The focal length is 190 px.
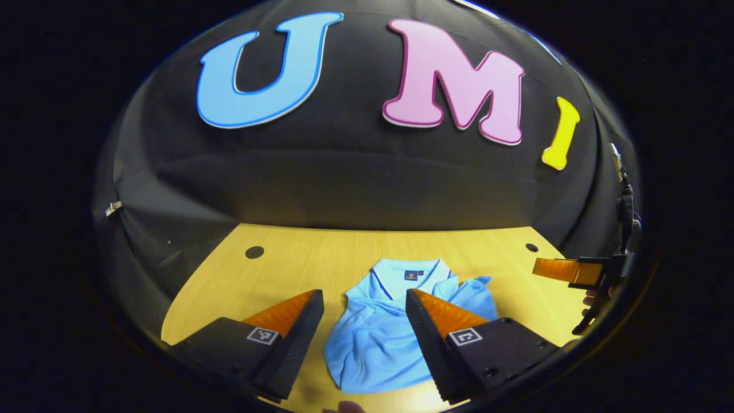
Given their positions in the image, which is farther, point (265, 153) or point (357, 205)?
point (357, 205)

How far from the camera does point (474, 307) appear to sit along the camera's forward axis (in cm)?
25.8

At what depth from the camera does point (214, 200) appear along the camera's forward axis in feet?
1.300

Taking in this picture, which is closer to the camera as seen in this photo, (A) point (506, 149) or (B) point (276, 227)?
(A) point (506, 149)

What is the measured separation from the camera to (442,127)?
0.304 meters

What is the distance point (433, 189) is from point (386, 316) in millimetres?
321

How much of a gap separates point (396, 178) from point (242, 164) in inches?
13.74

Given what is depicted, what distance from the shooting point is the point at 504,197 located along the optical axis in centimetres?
40.9

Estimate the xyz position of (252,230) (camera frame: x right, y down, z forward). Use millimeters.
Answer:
(-350, 74, 489)

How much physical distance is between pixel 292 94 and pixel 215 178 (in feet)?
0.998

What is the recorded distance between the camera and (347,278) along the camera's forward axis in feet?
1.173

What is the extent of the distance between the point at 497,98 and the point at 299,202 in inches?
21.31

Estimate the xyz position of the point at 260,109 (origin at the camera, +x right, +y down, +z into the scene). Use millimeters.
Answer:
(-197, -212, 255)

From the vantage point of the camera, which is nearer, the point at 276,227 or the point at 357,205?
the point at 357,205

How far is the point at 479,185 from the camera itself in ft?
1.273

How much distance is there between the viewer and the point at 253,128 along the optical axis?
0.282 metres

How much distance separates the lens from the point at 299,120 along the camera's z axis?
288 millimetres
